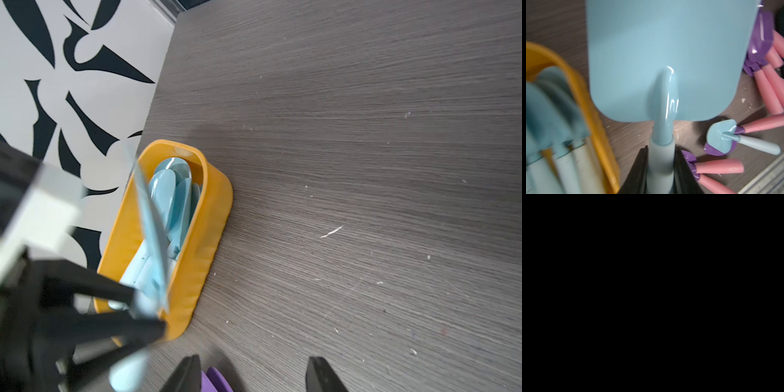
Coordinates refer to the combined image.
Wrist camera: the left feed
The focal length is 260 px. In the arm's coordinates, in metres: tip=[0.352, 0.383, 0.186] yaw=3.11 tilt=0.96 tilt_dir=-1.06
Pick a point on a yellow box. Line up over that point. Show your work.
Yellow box: at (205, 243)
Where the gripper would land: (259, 369)
Gap right in the image ≈ -0.173 m
Gap up in the image ≈ 0.091 m
Image right, in the arm's axes = (cos(yaw), sin(yaw)) = (cos(3.11), sin(3.11)) = (-1.000, 0.032)
Image up, in the arm's axes = (-sin(yaw), cos(yaw)) = (-0.032, -1.000)
Move = gap right · image right + gap up · image up = -0.173 · (-1.000, 0.032) + 0.091 · (-0.032, -1.000) = (0.170, -0.097) m
Target = tip + move = (0.352, 0.383) + (0.170, -0.097) = (0.522, 0.286) m
Distance to move = √(0.170² + (-0.097)²) = 0.196 m
Lined up before moving (within 0.02 m)? 0.196 ≥ 0.02, so no
